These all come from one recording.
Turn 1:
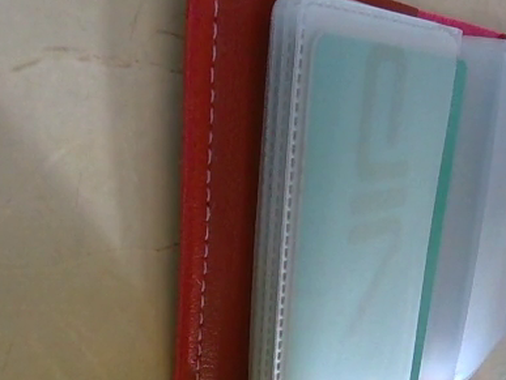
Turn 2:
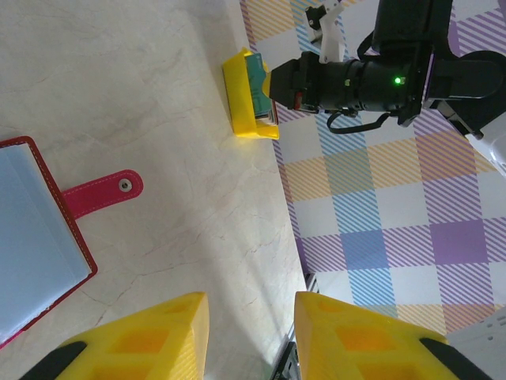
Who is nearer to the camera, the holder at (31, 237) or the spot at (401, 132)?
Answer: The holder at (31, 237).
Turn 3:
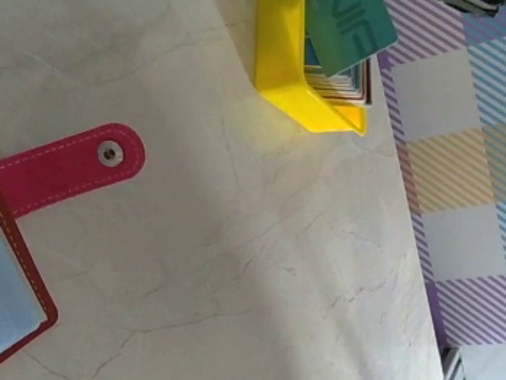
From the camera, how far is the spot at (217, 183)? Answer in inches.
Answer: 12.9 inches.
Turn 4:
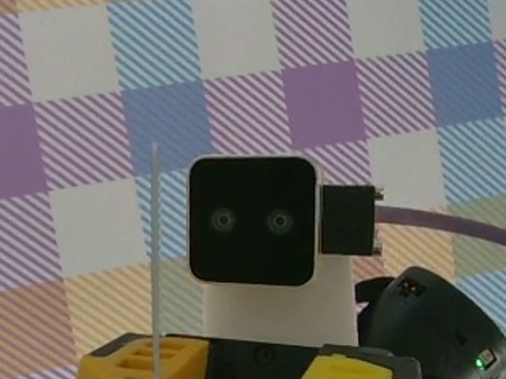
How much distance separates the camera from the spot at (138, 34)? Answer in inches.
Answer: 25.3 inches.
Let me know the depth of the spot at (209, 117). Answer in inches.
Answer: 26.4 inches.
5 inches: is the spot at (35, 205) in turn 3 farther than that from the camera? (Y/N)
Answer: Y.
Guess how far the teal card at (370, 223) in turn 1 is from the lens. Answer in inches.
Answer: 3.8 inches.
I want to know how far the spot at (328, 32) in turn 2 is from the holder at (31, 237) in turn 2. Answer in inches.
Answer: 14.4 inches.
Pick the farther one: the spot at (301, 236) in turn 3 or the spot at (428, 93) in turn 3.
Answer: The spot at (428, 93) in turn 3.
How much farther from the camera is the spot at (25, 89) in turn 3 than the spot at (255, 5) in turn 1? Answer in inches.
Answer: 6.1 inches.
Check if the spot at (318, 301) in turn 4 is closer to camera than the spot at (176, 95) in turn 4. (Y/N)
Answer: Y.
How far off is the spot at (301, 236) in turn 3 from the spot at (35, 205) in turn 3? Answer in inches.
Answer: 8.3 inches.
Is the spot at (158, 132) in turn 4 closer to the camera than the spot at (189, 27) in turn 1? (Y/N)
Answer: N.
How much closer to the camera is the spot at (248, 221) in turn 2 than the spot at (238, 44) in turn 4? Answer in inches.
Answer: 8.7 inches.
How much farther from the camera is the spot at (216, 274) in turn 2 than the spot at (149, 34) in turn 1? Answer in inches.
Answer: 11.5 inches.
